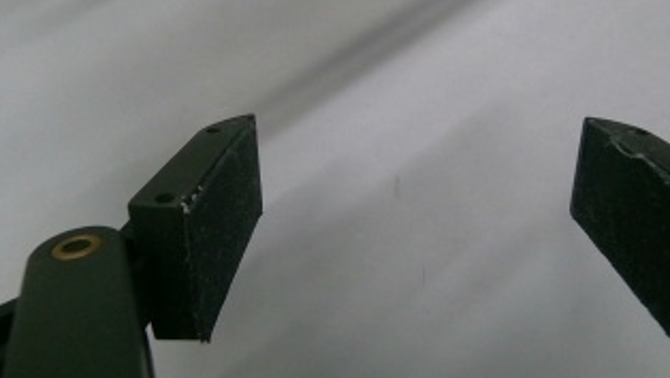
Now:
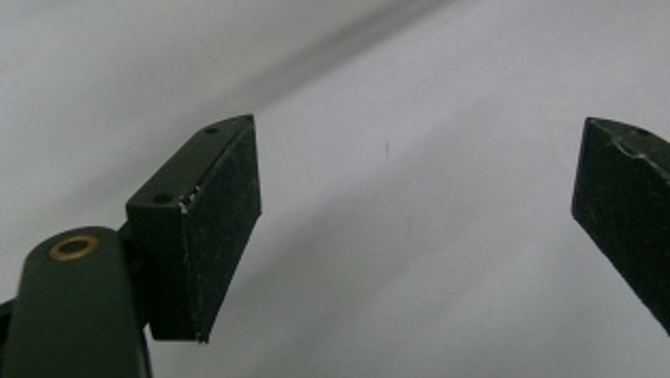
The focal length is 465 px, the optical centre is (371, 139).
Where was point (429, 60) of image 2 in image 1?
[437, 78]
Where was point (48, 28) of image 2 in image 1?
[27, 62]
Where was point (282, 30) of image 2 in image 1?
[276, 52]
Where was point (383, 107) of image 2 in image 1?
[387, 135]
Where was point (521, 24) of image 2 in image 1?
[538, 31]
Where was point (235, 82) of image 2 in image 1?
[228, 113]
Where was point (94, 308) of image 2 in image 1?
on the gripper
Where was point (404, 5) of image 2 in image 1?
[408, 15]
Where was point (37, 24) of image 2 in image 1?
[16, 58]
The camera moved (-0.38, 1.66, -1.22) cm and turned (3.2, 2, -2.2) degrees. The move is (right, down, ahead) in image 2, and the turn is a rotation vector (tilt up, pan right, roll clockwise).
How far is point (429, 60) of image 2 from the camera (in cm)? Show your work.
Match in image 1: (437, 78)
Lens distortion: small
Without the rotation = (437, 78) rotated by (-3.2, -2, 2.2) degrees = (422, 107)
Parallax in y = 107 - 60 = 47 px
Pixels from centre = 107 - 139 = -32 px
Depth = (focal length × move down - pixels from centre × move ahead) / parallax = (465 × 1.66 - (-32) × (-1.22)) / 47 = (771.9 - 39.04) / 47 = 732.86 / 47 = 15.6 cm
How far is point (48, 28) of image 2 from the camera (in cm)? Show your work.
Match in image 1: (27, 62)
Lens distortion: small
Without the rotation = (27, 62) rotated by (-3.2, -2, 2.2) degrees = (7, 73)
Parallax in y = 73 - 28 = 45 px
Pixels from centre = 73 - 139 = -66 px
Depth = (focal length × move down - pixels from centre × move ahead) / parallax = (465 × 1.66 - (-66) × (-1.22)) / 45 = (771.9 - 80.52) / 45 = 691.38 / 45 = 15.4 cm
